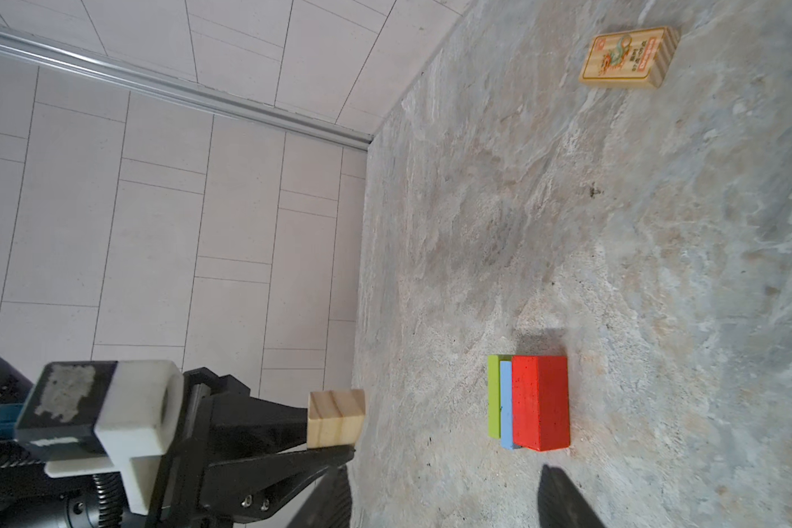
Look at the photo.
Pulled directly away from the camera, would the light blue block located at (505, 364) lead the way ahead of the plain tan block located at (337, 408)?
yes

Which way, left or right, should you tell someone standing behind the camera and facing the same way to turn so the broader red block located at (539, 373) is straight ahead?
right

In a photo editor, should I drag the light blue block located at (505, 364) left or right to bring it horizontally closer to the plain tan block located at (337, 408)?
left

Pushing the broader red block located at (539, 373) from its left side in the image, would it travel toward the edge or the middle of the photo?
the edge

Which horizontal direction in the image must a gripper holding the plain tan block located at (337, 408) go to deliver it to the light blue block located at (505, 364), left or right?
right

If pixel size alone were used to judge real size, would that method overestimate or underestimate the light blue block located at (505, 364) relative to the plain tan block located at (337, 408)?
underestimate

